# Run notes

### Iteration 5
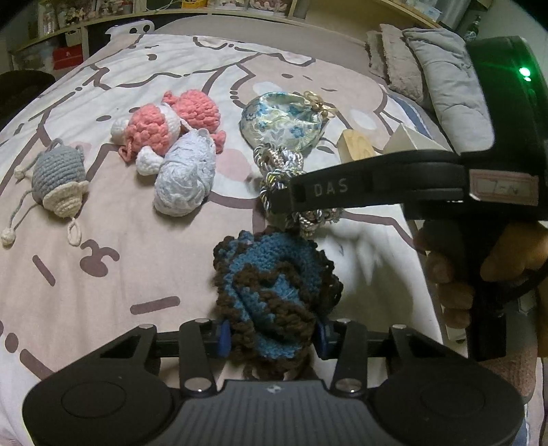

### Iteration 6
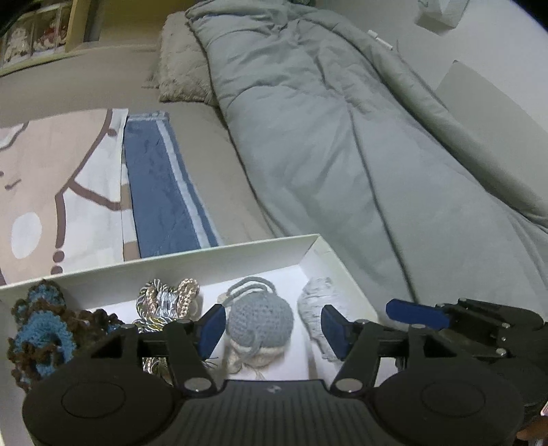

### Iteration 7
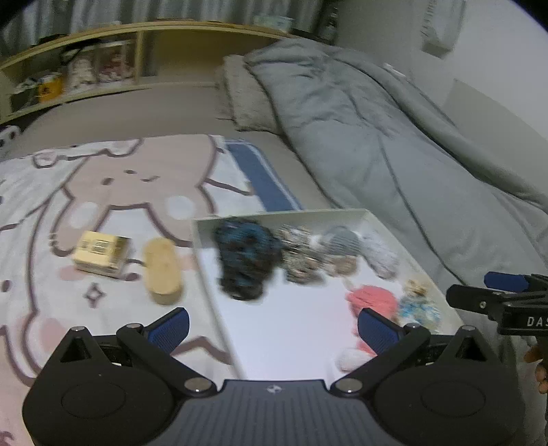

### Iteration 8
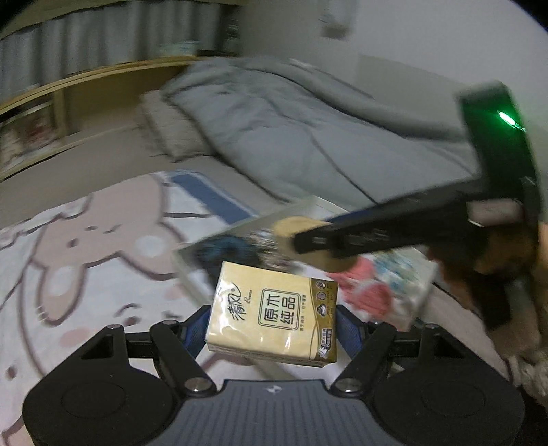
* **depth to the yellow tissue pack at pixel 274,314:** 133 millimeters
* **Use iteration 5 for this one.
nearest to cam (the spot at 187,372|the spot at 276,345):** The spot at 187,372
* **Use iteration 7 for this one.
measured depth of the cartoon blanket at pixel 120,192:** 376 millimeters
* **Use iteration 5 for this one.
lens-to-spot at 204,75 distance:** 341 millimeters
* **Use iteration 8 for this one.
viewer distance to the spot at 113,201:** 461 millimeters
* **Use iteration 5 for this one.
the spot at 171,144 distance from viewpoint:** 217 millimeters
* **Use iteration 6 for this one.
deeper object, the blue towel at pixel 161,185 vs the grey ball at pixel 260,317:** The blue towel
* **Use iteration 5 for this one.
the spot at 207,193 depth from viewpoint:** 206 millimeters
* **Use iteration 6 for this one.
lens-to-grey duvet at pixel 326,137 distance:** 309 millimeters
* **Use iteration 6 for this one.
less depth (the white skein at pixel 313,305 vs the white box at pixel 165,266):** The white box
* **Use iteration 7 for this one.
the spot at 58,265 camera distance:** 254 millimeters
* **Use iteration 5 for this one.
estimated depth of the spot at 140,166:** 190 millimeters
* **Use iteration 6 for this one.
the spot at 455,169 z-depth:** 305 millimeters
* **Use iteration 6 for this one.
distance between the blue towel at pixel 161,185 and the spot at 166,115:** 242 millimeters
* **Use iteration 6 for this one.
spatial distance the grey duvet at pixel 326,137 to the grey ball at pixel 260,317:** 249 millimeters
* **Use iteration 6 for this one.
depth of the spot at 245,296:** 189 millimeters
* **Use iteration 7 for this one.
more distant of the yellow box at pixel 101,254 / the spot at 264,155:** The spot at 264,155
